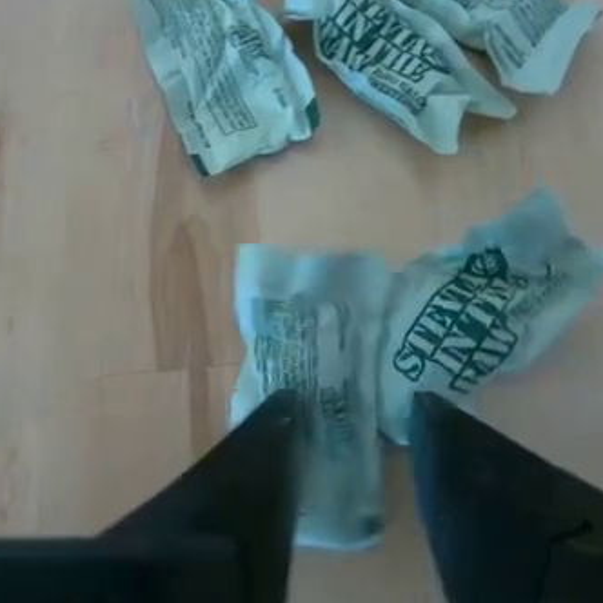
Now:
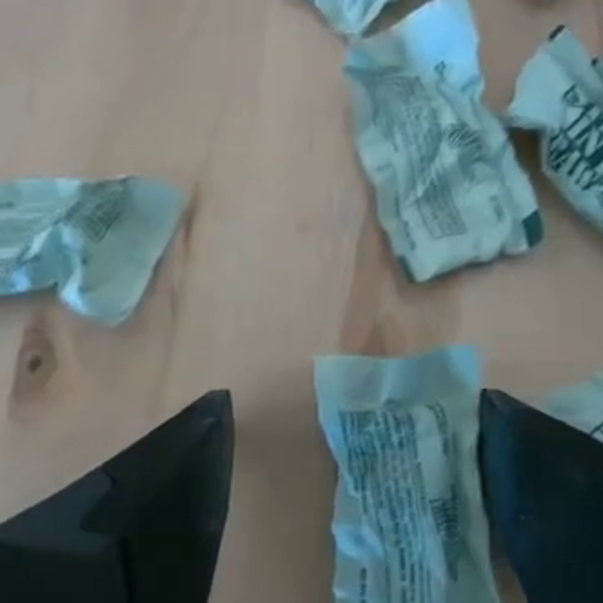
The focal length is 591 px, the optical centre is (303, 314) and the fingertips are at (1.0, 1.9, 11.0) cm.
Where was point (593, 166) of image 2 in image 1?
[363, 50]
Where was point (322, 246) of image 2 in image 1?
[124, 158]
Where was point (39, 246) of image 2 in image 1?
out of view
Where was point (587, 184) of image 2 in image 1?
[360, 67]
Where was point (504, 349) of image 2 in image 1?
[300, 229]
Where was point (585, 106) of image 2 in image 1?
out of view
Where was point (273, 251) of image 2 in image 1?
[78, 169]
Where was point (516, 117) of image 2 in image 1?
[289, 10]
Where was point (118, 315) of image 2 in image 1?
out of view
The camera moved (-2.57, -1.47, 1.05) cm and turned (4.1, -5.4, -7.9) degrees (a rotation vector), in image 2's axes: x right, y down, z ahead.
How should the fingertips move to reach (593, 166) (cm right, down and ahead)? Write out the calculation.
Match in image 1: (363, 50)
Lens distortion: small
Corrected for the turn = (363, 50) rotated by (-4.1, 5.4, 7.9) degrees = (450, 110)
Shift in x = 450 - 593 = -143 px
Pixels from centre = 450 - 303 = 147 px
Depth = (focal length * move right - pixels from centre * move ahead) / shift = (591 * (-2.57) - 147 * 1.05) / (-143) = (-1518.87 - 154.35) / (-143) = -1673.22 / (-143) = 11.7 cm
Right of the camera = (x - centre x) * depth / focal length = (593 - 303) * 11.7 / 591 = 5.7 cm
Down from the camera = (y - centre y) * depth / focal length = (166 - 314) * 11.7 / 591 = -2.9 cm
From the fingertips = (right, down, depth) - fingertips = (5.7, -2.9, 11.7) - (1.0, 1.9, 11.0) = (4.7, -4.8, 0.7) cm
If I closed now, would that point be between the fingertips? no
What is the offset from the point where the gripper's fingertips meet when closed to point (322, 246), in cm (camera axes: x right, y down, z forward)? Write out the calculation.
Match in image 1: (124, 158)
Lens distortion: small
Corrected for the turn = (124, 158) rotated by (-4.1, 5.4, 7.9) degrees = (205, 187)
Shift in x = 205 - 322 = -117 px
Pixels from centre = 205 - 303 = -98 px
Depth = (focal length * move right - pixels from centre * move ahead) / shift = (591 * (-2.57) - (-98) * 1.05) / (-117) = (-1518.87 - (-102.9)) / (-117) = -1415.97 / (-117) = 12.1 cm
Right of the camera = (x - centre x) * depth / focal length = (322 - 303) * 12.1 / 591 = 0.4 cm
Down from the camera = (y - centre y) * depth / focal length = (246 - 314) * 12.1 / 591 = -1.4 cm
From the fingertips = (right, down, depth) - fingertips = (0.4, -1.4, 12.1) - (1.0, 1.9, 11.0) = (-0.6, -3.3, 1.1) cm
If I closed now, would that point be between the fingertips? no
